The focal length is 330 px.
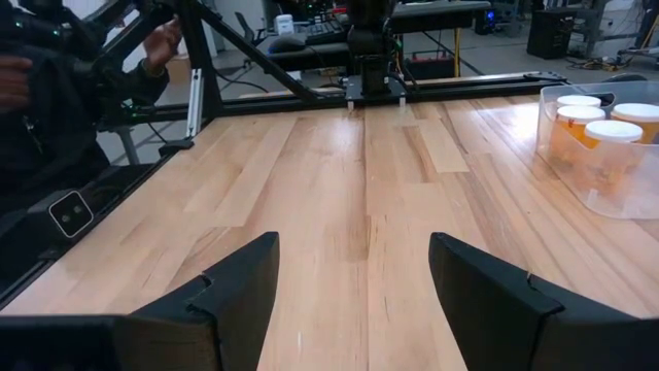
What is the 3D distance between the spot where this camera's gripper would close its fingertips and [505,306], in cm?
4.9

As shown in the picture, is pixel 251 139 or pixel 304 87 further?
pixel 304 87

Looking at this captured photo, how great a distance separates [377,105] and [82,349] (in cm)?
70.9

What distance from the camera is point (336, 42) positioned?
111.0 centimetres

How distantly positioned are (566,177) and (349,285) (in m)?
0.308

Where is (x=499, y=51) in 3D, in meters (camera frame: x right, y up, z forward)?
(2.269, 1.789, 4.346)

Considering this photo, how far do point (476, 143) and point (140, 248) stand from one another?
1.547 ft

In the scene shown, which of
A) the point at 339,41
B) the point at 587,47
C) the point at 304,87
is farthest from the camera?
the point at 587,47

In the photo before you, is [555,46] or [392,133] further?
[555,46]

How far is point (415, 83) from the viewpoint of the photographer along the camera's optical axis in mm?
741

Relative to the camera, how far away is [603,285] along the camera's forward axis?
26.1cm

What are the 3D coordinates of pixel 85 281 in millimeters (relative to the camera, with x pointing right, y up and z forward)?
(-237, -93, 322)

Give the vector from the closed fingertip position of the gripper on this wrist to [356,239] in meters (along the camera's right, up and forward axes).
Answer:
(0.019, -0.035, 0.230)

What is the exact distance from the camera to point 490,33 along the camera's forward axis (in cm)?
519.0

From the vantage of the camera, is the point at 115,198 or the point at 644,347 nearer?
the point at 644,347

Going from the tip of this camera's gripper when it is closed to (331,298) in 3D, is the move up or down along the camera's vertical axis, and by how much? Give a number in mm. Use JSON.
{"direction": "down", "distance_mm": 75}

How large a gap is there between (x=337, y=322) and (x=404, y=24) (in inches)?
42.92

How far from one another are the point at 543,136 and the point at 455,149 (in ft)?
0.383

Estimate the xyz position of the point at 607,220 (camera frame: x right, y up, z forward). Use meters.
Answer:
(0.279, -0.033, 0.328)

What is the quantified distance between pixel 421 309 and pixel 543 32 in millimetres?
4621

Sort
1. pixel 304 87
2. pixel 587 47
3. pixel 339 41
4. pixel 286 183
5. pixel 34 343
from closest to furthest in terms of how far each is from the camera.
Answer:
pixel 34 343 → pixel 286 183 → pixel 304 87 → pixel 339 41 → pixel 587 47

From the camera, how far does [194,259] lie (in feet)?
1.105

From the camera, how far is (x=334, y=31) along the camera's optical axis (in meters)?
1.112

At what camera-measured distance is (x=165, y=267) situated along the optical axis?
330mm

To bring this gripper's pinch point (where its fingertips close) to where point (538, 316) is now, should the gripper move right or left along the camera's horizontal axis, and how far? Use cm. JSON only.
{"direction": "right", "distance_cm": 2.8}

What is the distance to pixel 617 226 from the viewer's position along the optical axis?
319mm

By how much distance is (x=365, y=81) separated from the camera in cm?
69.2
